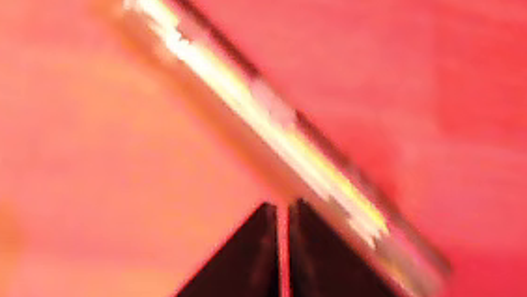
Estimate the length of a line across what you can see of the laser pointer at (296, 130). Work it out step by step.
Physical size ≈ 1.4 cm
Edges: (273, 154), (310, 117)
Apparent size = √((310 - 273)² + (154 - 117)²) = 52 px
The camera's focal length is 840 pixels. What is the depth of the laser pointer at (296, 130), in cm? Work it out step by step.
Distance = focal length · physical size / apparent size = 840 · 1.4 / 52 = 22.6 cm
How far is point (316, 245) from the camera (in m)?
0.11
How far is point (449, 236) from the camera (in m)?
0.24
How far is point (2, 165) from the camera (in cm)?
19.9
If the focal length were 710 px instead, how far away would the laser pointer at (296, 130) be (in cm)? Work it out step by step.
Distance = focal length · physical size / apparent size = 710 · 1.4 / 52 = 19.1 cm
